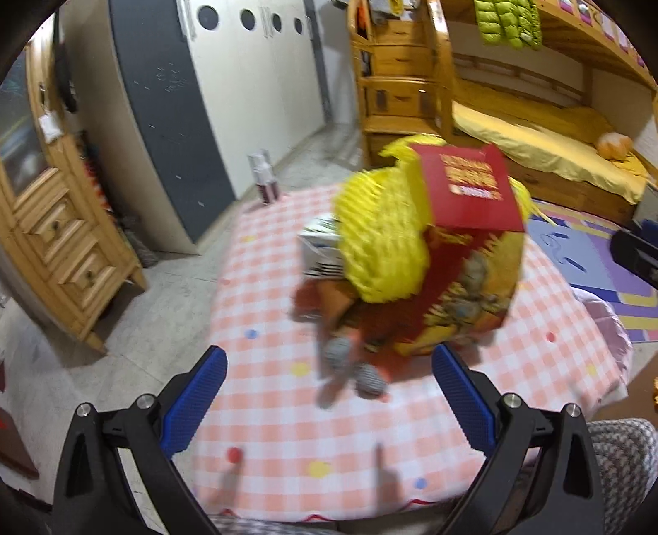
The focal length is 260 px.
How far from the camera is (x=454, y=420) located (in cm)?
15.7

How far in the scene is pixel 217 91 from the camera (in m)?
0.953

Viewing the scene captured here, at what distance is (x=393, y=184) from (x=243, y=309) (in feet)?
0.666

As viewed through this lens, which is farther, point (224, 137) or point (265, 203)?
point (224, 137)

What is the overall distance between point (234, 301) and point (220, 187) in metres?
1.052

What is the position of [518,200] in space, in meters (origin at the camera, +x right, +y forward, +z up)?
(0.141, 0.147, 0.052)

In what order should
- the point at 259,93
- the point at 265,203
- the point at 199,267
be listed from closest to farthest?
the point at 265,203, the point at 199,267, the point at 259,93

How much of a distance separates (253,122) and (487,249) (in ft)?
4.979

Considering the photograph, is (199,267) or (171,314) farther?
(199,267)

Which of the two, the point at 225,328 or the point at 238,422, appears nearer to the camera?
the point at 238,422

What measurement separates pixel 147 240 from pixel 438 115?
1.832 m

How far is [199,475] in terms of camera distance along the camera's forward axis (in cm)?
14.5

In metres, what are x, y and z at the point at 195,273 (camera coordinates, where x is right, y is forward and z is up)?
(-0.586, 1.011, -0.021)

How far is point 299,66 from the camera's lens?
1588mm

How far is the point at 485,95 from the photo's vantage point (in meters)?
1.507

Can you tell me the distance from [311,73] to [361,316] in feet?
7.829

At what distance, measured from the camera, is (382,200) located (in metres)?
0.179

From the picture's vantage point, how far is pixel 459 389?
0.078 metres

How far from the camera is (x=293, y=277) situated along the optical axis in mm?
296

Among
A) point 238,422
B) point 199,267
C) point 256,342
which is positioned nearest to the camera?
point 238,422

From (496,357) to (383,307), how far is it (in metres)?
0.120

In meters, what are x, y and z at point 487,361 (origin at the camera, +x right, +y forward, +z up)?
(0.142, 0.185, -0.083)

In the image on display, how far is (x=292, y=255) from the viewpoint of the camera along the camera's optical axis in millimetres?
326
